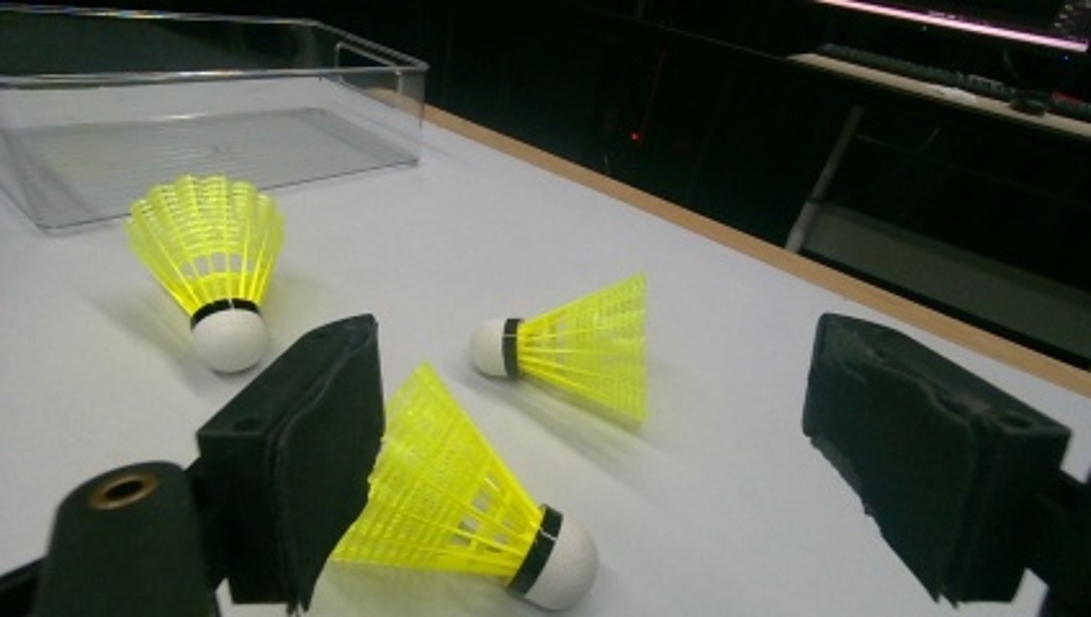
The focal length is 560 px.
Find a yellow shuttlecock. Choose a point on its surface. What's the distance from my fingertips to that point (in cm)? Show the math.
Where the fingertips would meet: at (588, 341), depth ≈ 11.2 cm
Yellow shuttlecock: at (207, 224), depth ≈ 23.9 cm
Forward = object depth − fingertip depth = 23.9 − 11.2 = 12.7 cm
Right of the fingertips ≈ -15.4 cm
Down from the fingertips ≈ -4.2 cm
Total distance = √(forward² + right² + down²) = √(12.7² + (-15.4)² + (-4.2)²) = 20.4 cm
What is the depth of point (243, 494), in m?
0.062
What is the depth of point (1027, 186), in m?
1.356
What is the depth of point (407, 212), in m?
0.387
